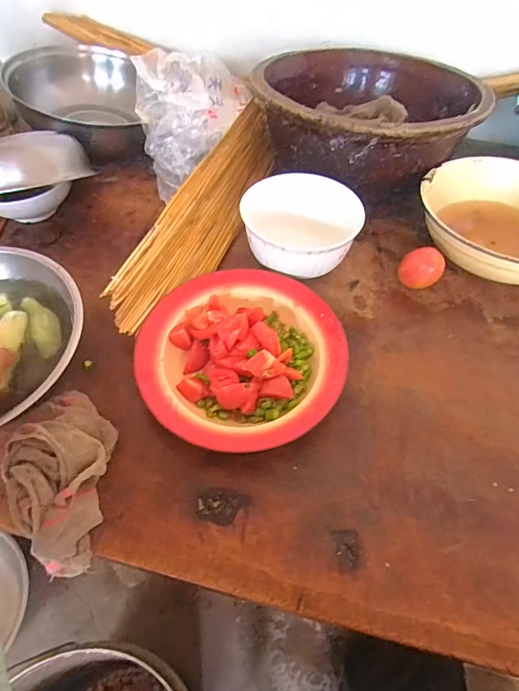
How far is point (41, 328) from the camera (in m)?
0.495
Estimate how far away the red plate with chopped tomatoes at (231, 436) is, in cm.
50.0
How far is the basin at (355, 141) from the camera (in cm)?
70.8
